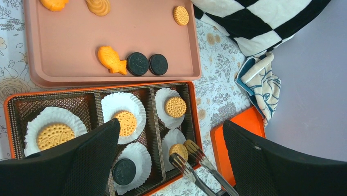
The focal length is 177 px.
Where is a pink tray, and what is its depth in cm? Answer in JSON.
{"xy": [81, 33], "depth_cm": 29.5}
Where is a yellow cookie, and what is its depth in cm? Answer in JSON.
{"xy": [178, 149], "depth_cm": 37.4}
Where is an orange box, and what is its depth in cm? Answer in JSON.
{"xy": [196, 123], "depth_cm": 40.9}
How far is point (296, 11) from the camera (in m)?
0.473
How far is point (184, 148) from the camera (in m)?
0.389
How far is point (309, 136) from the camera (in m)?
0.663
